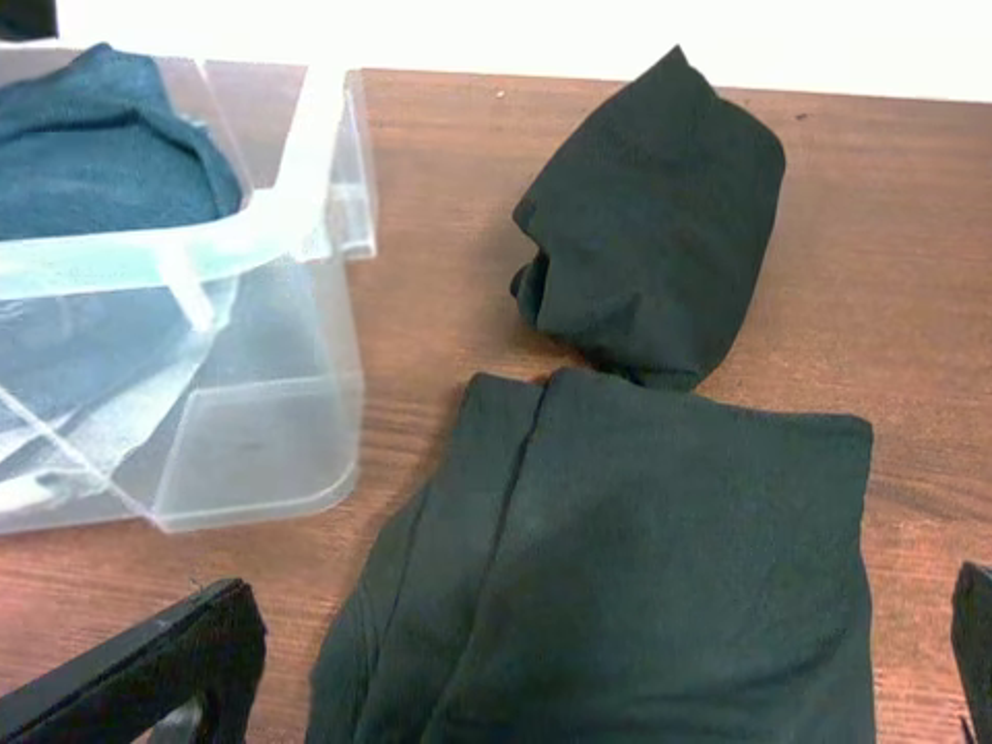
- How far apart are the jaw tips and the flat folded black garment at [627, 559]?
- About 0.137 m.
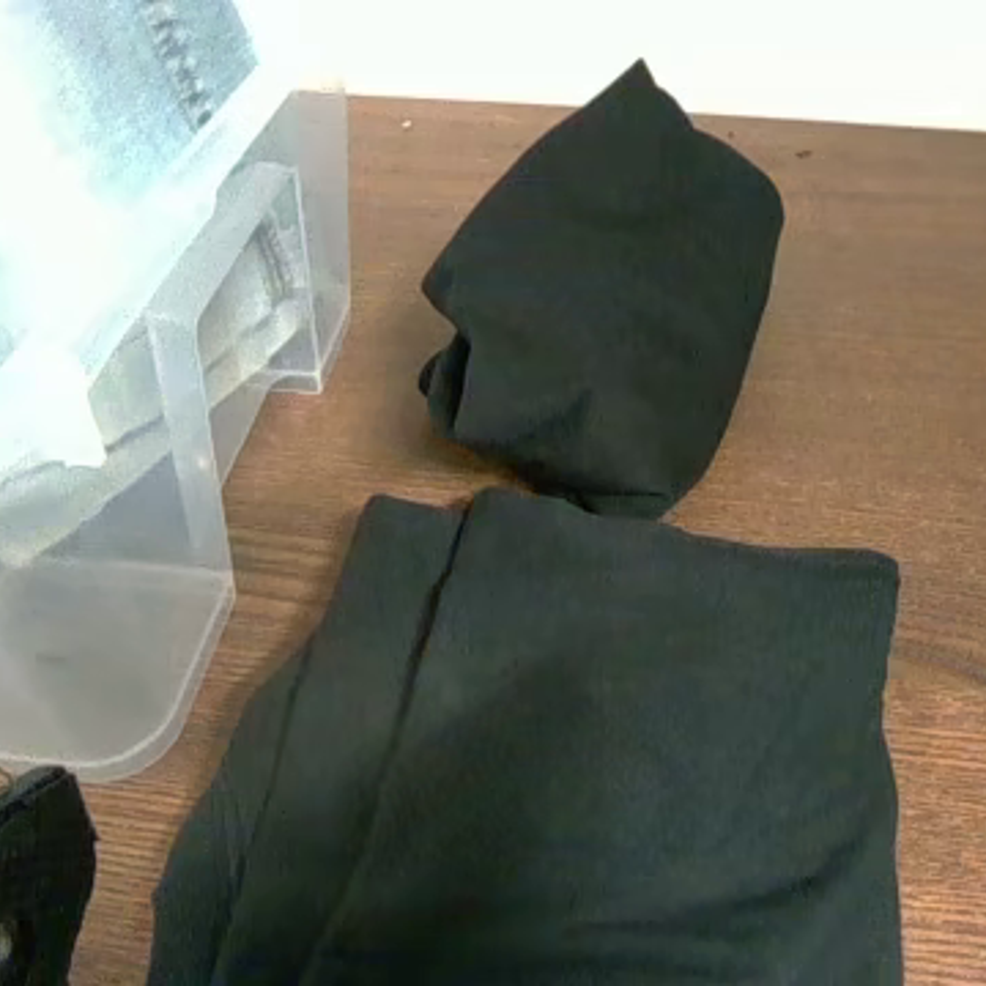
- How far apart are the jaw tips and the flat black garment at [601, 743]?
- About 0.139 m.
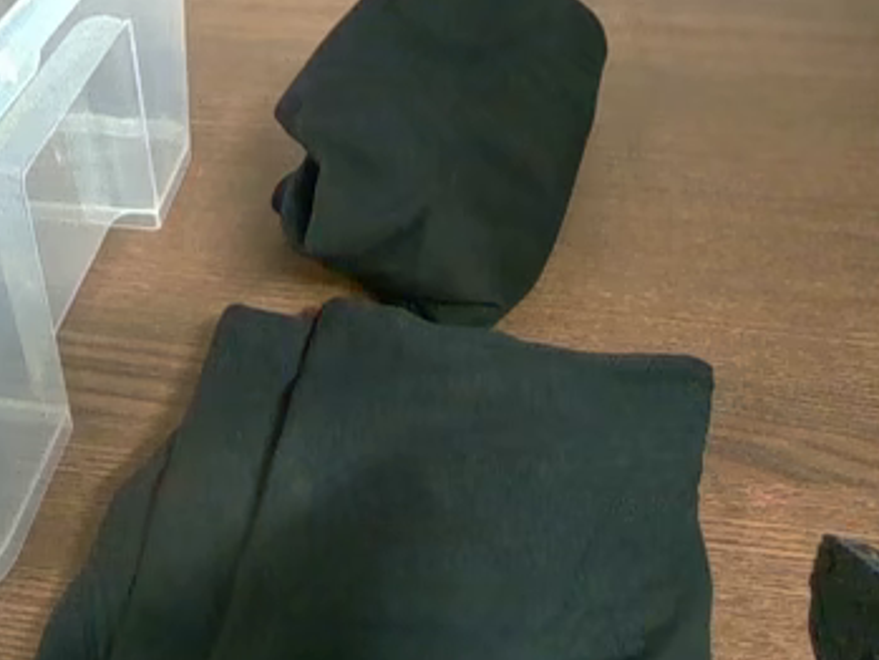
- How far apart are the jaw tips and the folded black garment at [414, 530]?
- About 0.137 m.
